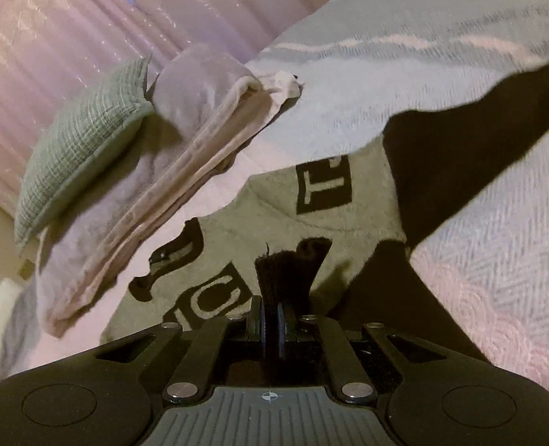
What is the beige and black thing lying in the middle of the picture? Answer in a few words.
A long-sleeved garment
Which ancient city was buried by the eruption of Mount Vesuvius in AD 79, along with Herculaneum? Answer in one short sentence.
Pompeii was buried by the eruption.
Could you figure out which of pixel 352,364 and the pleated pink curtain at 70,16 is farther away?
pleated pink curtain at 70,16
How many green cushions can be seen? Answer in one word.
One
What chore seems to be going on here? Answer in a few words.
Folding laundry
